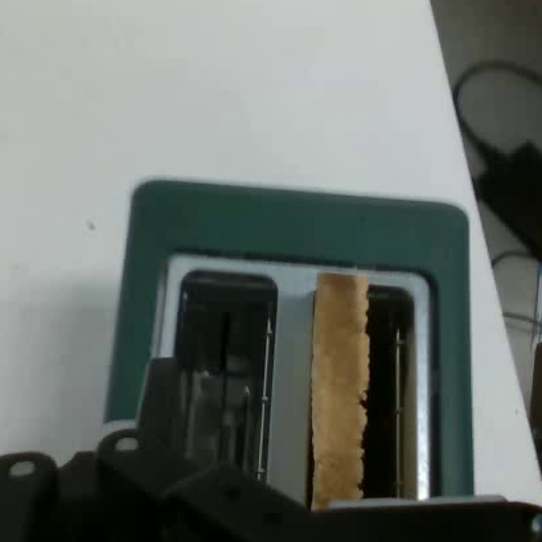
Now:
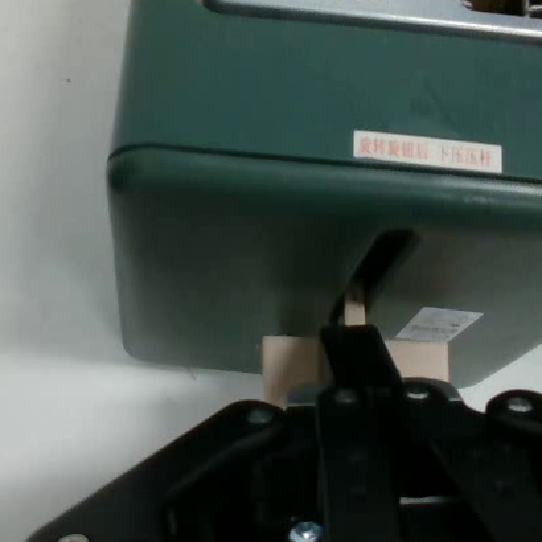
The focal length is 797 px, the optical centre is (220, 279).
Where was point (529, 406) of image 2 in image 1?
out of view
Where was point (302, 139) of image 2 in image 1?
out of view
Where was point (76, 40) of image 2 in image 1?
[68, 425]
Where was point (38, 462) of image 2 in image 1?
out of view
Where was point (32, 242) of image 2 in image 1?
out of view
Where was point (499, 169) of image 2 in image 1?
out of view
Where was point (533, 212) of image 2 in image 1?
out of view
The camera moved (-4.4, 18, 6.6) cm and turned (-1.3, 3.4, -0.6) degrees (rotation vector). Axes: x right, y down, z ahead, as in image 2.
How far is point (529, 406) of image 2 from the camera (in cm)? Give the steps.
Match in image 1: out of view, so can't triangulate
Estimated depth ≈ 14.5 cm
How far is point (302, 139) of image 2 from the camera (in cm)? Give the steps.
Match in image 1: out of view, so can't triangulate
Estimated depth ≈ 17.2 cm
